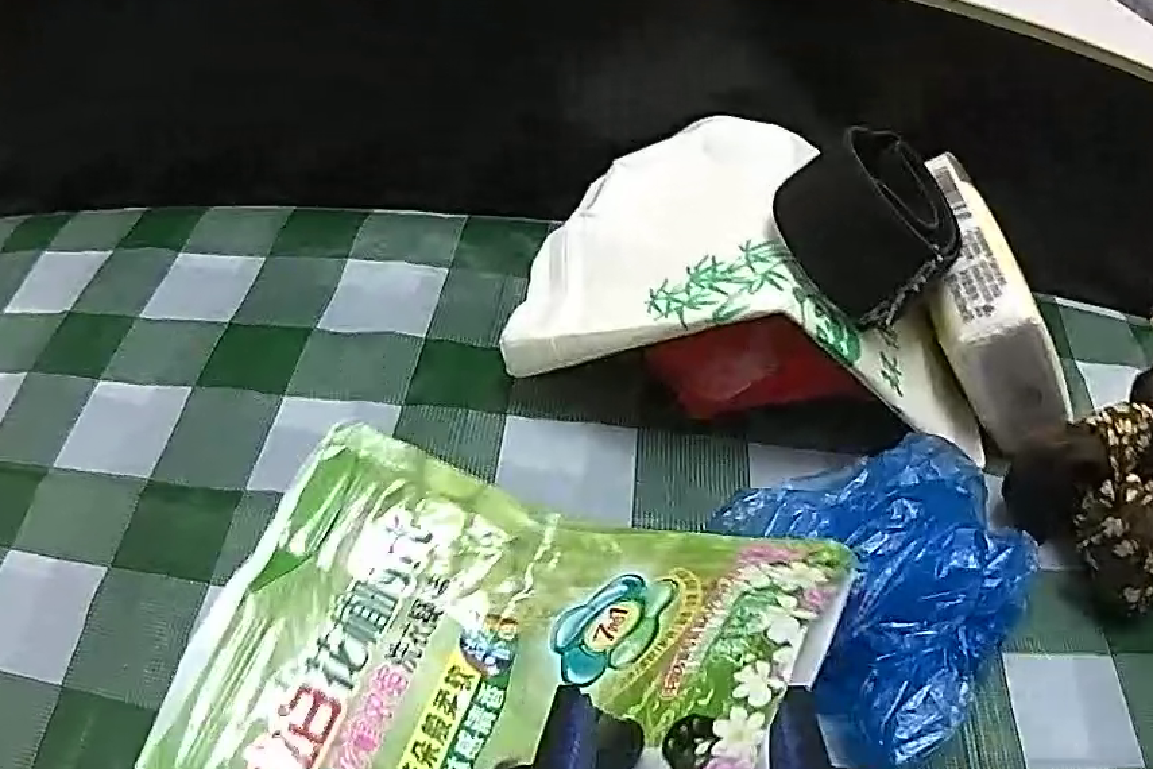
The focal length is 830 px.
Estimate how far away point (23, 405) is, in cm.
17.6
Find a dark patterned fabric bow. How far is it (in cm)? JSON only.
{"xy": [1138, 479], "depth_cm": 18.1}
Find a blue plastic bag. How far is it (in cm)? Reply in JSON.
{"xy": [943, 582], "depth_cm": 15.2}
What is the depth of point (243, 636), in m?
0.147
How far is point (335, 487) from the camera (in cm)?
16.9
